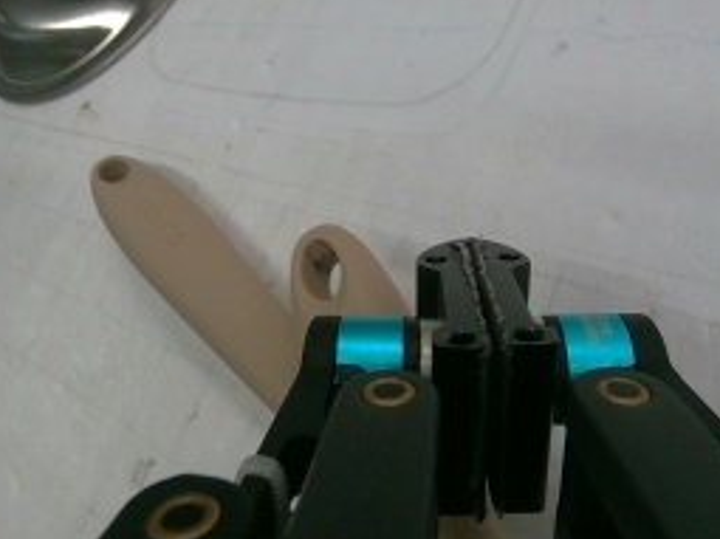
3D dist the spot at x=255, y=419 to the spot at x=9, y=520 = 4 in.
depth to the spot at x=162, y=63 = 9 in.
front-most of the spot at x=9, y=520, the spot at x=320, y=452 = The spot at x=320, y=452.
